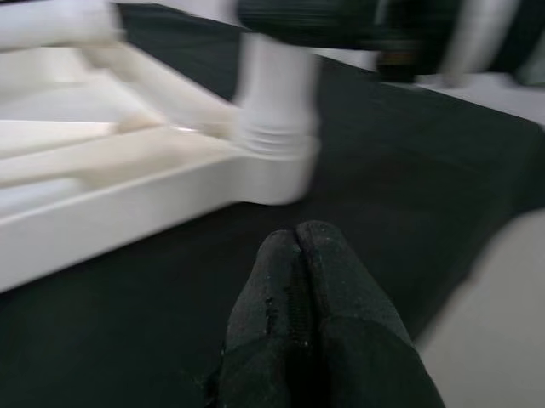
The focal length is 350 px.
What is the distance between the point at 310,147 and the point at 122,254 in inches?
5.19

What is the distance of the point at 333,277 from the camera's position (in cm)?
7.0

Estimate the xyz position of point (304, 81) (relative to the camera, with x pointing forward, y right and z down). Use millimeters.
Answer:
(198, 15, -71)

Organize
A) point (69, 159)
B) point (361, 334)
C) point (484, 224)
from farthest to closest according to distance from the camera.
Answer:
1. point (484, 224)
2. point (69, 159)
3. point (361, 334)

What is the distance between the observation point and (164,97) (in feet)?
1.15

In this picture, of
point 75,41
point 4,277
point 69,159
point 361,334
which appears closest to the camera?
point 361,334

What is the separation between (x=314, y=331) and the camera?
0.06 metres

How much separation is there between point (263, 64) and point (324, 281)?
151 mm

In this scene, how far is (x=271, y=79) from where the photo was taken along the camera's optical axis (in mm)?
191

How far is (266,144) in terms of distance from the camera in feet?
0.68

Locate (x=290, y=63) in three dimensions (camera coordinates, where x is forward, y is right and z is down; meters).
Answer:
(0.185, 0.007, -0.076)

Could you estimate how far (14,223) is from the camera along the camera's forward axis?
154 mm

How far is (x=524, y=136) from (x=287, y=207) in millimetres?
309

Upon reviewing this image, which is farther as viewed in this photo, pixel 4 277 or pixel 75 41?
pixel 75 41

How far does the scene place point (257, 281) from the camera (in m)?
0.07

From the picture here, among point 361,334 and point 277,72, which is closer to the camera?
point 361,334

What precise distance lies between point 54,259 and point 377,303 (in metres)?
0.17

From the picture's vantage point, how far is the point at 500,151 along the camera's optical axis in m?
0.35

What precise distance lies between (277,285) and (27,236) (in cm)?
14.9

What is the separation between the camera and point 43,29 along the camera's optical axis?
34.1 centimetres

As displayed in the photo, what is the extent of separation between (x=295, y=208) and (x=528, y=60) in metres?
0.15

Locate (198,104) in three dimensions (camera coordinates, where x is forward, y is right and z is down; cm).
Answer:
(30.2, -7.0, -8.8)

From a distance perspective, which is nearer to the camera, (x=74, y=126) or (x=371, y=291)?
(x=371, y=291)
